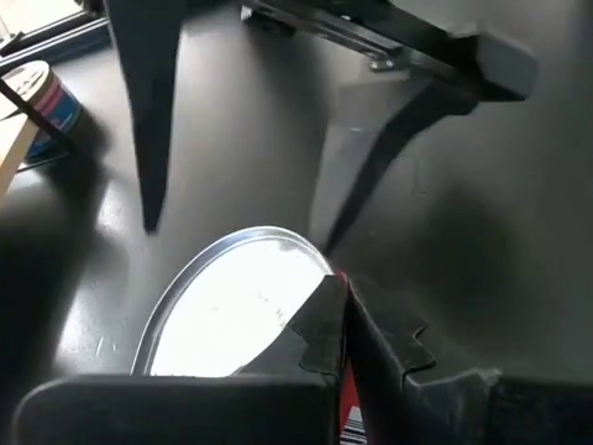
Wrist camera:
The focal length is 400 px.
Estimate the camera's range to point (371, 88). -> Approximately 15.8 centimeters.
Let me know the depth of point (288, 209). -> Approximately 23.5 centimeters.
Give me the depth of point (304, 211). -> Approximately 23.0 centimeters.
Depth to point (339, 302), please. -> Approximately 8.5 centimeters.
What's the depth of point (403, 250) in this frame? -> Approximately 19.4 centimeters.
